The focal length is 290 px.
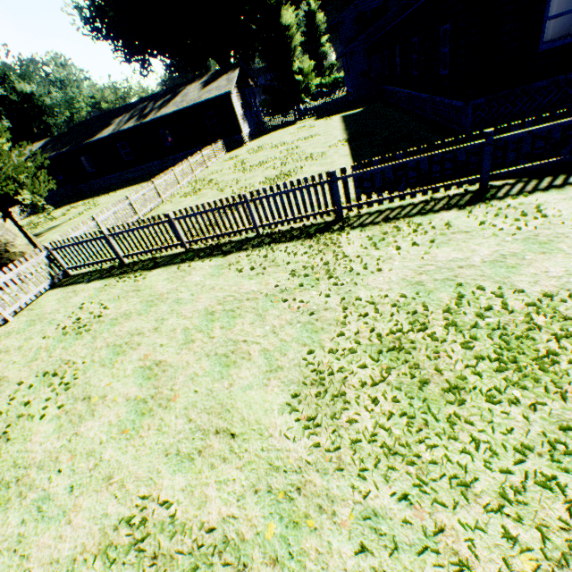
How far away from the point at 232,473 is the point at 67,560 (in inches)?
72.8

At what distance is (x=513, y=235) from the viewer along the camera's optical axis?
207 inches

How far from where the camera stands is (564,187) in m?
6.11

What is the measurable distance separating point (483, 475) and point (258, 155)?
21.6 metres

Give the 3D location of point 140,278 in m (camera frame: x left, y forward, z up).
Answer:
(4.31, 8.49, 0.23)

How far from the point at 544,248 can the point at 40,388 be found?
30.9ft

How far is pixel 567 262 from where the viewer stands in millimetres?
4383

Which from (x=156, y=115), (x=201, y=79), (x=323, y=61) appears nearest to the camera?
(x=156, y=115)

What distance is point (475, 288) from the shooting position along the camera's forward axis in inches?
174

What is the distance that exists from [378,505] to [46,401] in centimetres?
573

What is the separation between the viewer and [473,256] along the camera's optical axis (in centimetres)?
509

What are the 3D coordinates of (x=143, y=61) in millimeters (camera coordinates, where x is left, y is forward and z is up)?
(19283, 38688, 30406)

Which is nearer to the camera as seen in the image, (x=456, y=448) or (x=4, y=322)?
(x=456, y=448)

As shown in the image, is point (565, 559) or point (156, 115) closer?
point (565, 559)

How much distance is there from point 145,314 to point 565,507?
7.15 metres

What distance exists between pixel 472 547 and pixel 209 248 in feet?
26.8

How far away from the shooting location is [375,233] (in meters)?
6.74

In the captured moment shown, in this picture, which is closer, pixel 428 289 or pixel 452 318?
pixel 452 318

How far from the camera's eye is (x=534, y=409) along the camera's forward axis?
114 inches

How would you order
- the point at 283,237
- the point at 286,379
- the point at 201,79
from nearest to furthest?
the point at 286,379 → the point at 283,237 → the point at 201,79

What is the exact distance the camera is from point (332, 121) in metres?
24.5

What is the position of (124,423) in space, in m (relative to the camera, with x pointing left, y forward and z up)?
(2.39, 4.24, -2.03)

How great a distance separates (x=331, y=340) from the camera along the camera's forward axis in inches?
173
